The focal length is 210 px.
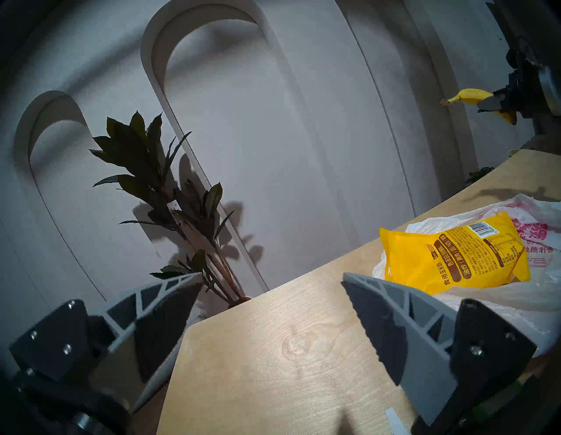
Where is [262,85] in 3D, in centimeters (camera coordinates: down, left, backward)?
(-89.3, 10.1, -138.3)

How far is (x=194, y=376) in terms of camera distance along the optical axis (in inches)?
14.39

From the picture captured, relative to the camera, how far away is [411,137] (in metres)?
1.63

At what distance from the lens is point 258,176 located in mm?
1530

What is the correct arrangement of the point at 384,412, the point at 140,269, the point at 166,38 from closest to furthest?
the point at 384,412 → the point at 166,38 → the point at 140,269

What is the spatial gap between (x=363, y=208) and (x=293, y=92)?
3.088ft

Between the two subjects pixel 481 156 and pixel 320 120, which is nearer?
pixel 320 120

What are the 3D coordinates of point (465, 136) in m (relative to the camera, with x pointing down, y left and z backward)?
(-0.683, -1.618, -1.553)

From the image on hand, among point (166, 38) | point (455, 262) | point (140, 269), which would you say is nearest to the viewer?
point (455, 262)

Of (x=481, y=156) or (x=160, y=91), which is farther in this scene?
(x=481, y=156)

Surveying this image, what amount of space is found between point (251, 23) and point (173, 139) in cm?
98.7

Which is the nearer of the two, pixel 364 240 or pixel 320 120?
pixel 320 120

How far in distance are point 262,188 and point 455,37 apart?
205.9cm

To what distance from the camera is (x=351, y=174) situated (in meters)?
1.44

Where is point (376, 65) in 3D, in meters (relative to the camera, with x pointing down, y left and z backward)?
(-1.158, -0.766, -1.465)

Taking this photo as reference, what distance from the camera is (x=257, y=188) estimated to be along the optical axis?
1551 mm

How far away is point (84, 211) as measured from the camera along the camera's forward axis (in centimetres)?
137.0

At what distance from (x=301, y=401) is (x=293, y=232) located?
4.663ft

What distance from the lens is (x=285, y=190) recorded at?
1580 mm

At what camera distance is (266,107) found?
1.42 metres

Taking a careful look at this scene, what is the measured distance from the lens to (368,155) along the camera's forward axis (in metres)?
1.42

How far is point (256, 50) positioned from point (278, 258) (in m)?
1.52

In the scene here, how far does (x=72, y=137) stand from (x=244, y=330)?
1799mm
